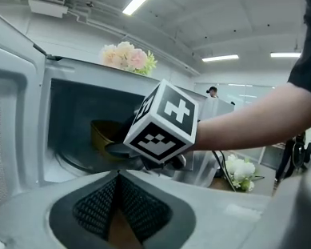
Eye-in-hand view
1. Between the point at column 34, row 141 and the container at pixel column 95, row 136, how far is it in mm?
184
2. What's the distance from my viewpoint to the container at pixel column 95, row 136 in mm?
296
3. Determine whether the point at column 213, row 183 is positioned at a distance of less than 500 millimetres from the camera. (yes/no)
Yes.
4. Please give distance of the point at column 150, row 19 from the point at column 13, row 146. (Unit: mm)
4345
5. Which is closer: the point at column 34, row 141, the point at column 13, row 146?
point at column 13, row 146
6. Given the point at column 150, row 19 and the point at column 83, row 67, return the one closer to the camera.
point at column 83, row 67
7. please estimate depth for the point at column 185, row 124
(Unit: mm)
145
